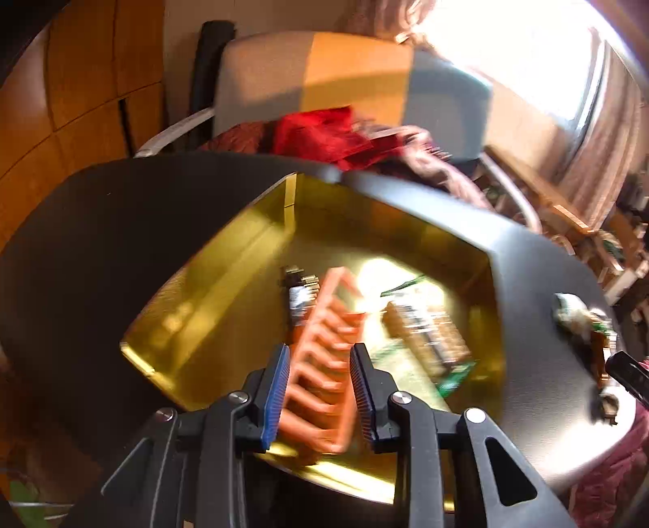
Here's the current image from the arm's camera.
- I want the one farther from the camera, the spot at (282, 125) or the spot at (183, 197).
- the spot at (282, 125)
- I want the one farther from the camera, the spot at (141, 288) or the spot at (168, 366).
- the spot at (141, 288)
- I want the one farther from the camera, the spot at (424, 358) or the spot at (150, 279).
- the spot at (150, 279)
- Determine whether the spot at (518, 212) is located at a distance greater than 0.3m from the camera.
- yep
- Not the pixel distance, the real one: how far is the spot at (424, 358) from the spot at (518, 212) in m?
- 0.708m
